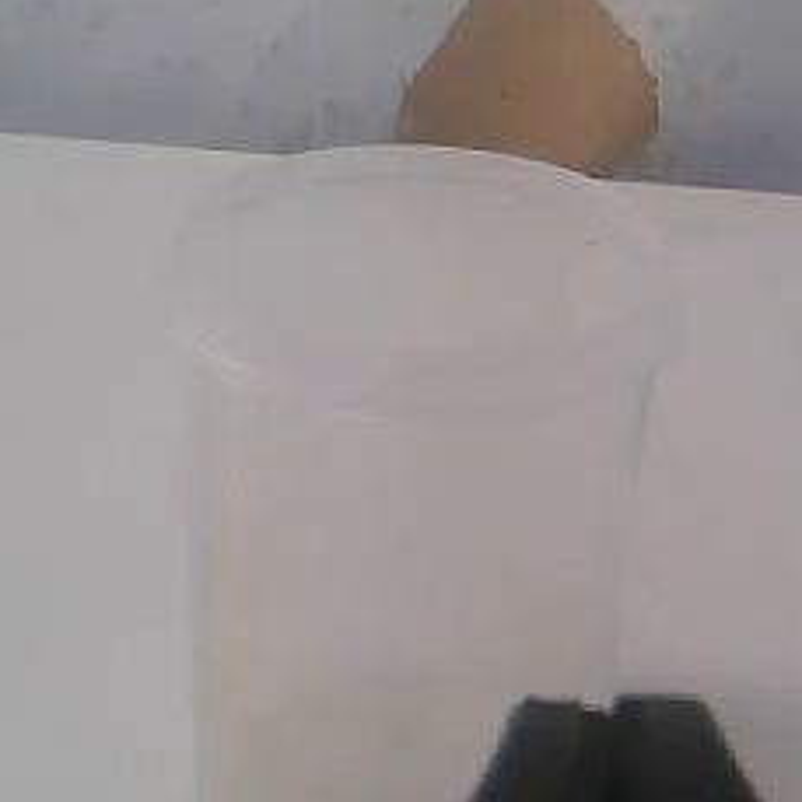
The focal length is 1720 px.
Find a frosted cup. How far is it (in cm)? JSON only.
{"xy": [415, 523], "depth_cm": 29.2}
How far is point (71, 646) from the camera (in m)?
0.43
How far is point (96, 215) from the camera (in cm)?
68.2
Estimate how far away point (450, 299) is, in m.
0.31
